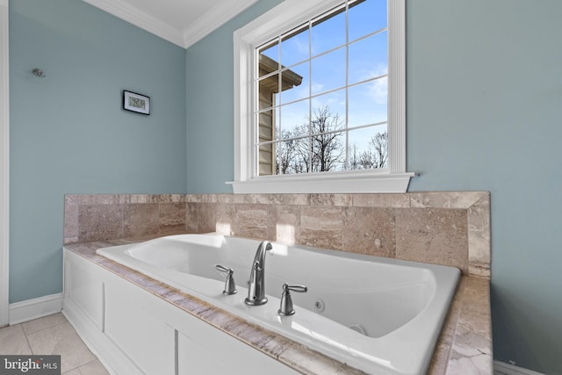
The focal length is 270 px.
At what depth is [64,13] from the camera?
2.24m

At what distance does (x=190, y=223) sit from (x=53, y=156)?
4.41 ft

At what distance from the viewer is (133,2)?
250 centimetres

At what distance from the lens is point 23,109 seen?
2.03m

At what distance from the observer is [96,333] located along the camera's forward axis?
1656 millimetres

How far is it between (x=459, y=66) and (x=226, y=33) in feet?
6.83

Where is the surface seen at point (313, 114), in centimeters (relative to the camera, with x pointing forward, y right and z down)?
(221, 26, -59)

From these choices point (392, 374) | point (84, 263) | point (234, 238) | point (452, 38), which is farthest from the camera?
point (234, 238)

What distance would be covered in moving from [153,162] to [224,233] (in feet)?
3.43

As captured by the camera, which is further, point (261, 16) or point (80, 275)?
point (261, 16)

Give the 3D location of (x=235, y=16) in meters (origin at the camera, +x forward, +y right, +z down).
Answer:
(2.56, -0.42, -1.60)

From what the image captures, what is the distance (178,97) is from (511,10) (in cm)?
282

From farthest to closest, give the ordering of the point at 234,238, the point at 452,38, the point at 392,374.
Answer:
the point at 234,238
the point at 452,38
the point at 392,374

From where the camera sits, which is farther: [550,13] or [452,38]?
[452,38]

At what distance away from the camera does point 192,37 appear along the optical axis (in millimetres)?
2945

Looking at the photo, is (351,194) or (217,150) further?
(217,150)

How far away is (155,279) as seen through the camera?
4.33 ft

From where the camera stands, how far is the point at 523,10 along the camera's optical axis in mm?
1290

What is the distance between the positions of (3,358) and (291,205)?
6.41 ft

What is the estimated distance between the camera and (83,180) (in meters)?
2.34

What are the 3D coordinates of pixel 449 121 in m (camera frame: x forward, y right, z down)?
(1.49, 0.91, -0.36)

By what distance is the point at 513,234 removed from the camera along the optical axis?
4.29ft

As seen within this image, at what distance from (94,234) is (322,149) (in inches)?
82.5
